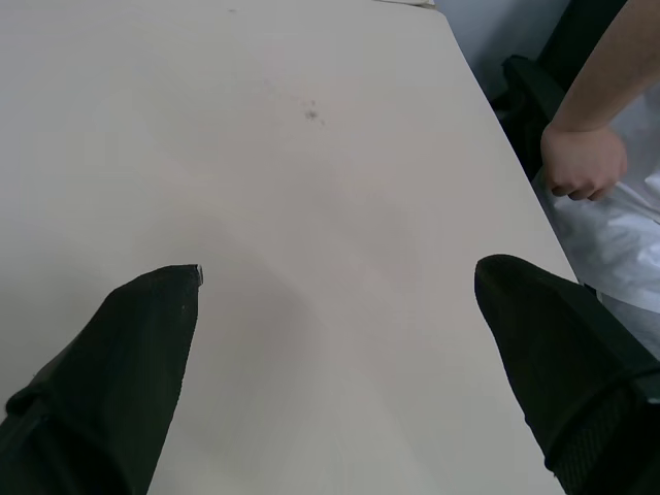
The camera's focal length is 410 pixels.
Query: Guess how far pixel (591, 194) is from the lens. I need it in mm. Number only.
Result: 570
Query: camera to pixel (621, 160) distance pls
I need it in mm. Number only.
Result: 541
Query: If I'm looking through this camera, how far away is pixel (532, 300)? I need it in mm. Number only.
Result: 77
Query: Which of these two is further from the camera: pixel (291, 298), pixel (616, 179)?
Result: pixel (616, 179)
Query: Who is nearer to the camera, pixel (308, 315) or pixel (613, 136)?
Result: pixel (308, 315)
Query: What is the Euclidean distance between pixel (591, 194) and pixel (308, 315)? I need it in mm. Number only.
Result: 571
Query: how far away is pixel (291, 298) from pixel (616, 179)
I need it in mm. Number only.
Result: 573
